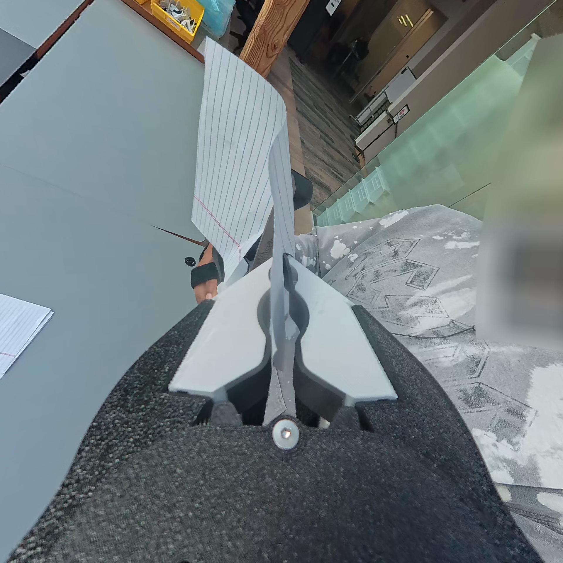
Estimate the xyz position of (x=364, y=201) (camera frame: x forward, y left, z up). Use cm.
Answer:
(239.8, -84.7, 81.1)

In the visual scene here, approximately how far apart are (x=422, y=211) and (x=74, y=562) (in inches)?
19.36

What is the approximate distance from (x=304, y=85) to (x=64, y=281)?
240.10 inches

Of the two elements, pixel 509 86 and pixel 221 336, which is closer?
pixel 221 336

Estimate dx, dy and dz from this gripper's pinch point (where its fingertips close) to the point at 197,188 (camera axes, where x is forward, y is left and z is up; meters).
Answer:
(0.044, 0.070, 0.063)

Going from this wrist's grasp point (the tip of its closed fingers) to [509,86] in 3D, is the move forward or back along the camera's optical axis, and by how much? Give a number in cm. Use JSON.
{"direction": "forward", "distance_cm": 140.6}

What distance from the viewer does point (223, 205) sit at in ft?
0.624

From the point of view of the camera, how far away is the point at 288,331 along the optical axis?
0.443 feet

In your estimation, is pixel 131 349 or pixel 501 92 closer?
pixel 131 349

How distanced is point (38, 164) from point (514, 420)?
1.051 meters

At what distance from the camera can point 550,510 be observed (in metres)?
0.205

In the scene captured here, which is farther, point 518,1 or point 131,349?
point 518,1

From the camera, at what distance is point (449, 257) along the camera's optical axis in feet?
1.118

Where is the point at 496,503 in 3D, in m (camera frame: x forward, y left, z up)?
(0.045, -0.041, -0.043)

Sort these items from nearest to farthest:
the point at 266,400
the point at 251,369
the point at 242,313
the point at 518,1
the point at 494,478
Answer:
the point at 251,369, the point at 242,313, the point at 494,478, the point at 266,400, the point at 518,1

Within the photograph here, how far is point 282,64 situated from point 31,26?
17.081ft

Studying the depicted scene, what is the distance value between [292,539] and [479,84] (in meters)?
2.640

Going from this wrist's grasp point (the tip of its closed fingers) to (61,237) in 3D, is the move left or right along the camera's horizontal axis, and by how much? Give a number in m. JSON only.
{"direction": "left", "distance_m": 0.531}

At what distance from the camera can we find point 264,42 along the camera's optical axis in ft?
4.795

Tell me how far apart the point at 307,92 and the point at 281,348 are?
6132 millimetres

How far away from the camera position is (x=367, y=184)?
95.03 inches

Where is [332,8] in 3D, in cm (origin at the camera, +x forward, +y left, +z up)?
(478.6, -104.3, 554.1)

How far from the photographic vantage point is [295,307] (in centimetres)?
10.2

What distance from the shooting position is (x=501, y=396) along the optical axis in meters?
0.250

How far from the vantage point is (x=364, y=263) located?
0.417 metres

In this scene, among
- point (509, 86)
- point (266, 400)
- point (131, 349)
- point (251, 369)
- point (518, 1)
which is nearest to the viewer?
point (251, 369)

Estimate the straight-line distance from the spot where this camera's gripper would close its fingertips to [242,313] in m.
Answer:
0.069
